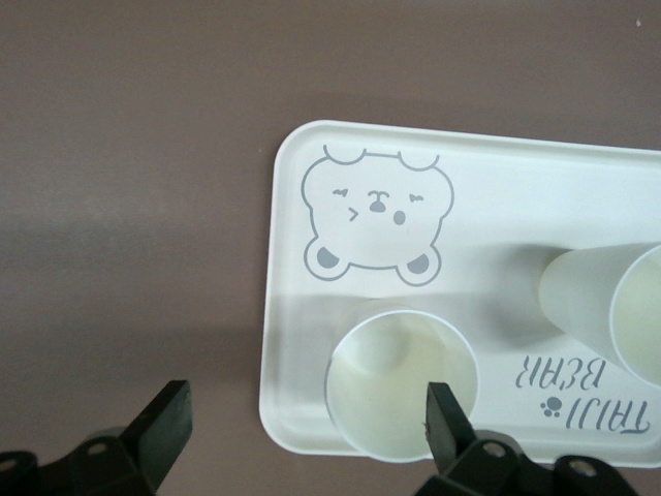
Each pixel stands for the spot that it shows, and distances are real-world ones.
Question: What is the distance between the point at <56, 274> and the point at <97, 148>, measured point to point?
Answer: 3.5 in

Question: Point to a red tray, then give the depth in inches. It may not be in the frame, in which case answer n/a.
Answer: n/a

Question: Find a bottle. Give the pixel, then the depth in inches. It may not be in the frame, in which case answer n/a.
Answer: n/a

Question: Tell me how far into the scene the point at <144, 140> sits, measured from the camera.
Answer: 10.3 in

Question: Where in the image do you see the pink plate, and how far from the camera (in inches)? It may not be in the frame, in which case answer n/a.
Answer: n/a

